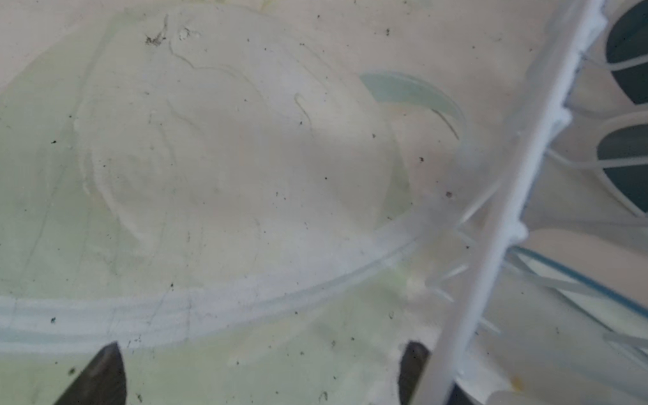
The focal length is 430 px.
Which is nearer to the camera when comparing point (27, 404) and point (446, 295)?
point (27, 404)

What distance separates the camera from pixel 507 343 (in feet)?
0.71

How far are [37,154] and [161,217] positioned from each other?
0.191 feet

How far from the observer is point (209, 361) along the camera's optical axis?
179mm

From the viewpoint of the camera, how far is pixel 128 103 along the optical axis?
0.18 m

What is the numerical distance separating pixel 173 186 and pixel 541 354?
0.573 feet

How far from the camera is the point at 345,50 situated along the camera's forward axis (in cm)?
20.8

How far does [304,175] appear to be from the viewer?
0.20 m

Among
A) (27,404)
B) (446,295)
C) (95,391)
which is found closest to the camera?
(95,391)

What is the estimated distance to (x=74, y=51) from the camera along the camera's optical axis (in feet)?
0.57

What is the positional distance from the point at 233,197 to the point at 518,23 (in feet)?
0.58

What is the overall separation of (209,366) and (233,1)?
0.15 metres

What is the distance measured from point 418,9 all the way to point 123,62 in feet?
0.49

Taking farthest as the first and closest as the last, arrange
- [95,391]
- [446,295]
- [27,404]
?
1. [446,295]
2. [27,404]
3. [95,391]

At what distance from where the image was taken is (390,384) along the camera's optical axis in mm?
199

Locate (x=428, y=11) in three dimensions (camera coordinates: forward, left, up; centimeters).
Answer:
(22.3, -5.3, 9.4)

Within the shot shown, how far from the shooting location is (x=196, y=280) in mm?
180

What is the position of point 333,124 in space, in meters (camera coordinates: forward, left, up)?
(0.203, -0.003, 0.036)

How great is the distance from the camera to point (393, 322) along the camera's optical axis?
0.662ft

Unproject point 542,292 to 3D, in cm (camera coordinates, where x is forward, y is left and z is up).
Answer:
(22.2, -9.7, -3.5)

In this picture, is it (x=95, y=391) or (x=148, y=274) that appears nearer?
(x=95, y=391)

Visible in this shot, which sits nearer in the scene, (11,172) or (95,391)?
(95,391)

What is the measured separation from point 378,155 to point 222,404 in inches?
4.67
